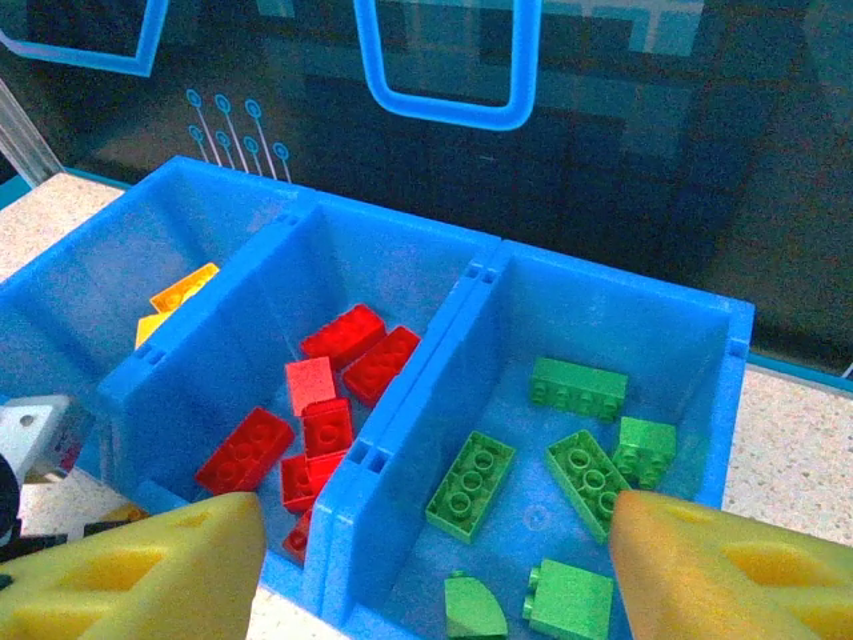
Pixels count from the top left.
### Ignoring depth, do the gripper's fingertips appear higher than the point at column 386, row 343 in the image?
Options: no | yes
no

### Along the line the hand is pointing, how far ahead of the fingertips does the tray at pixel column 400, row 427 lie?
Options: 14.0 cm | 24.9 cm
14.0 cm

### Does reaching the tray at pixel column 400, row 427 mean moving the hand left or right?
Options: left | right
left

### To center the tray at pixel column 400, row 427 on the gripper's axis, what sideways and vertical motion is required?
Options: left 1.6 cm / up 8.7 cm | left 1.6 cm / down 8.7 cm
left 1.6 cm / down 8.7 cm

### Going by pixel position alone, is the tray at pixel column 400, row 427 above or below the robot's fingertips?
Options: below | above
above

